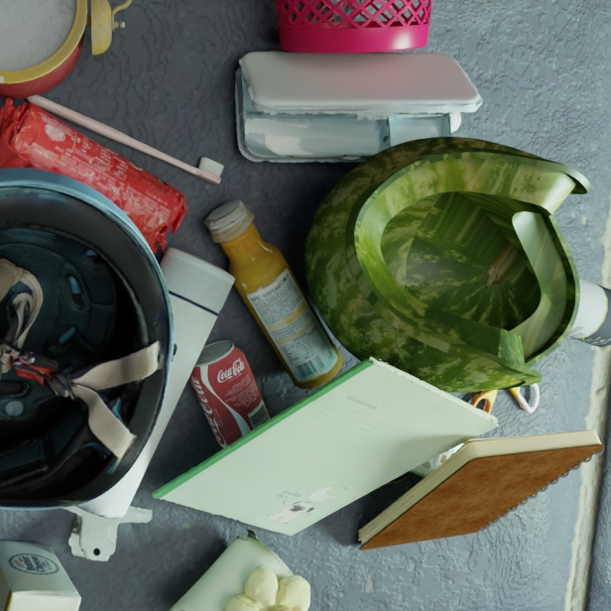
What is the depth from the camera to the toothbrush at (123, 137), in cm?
76.8
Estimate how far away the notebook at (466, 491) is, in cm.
89.6
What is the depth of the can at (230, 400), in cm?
82.6
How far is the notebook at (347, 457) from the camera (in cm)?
78.8
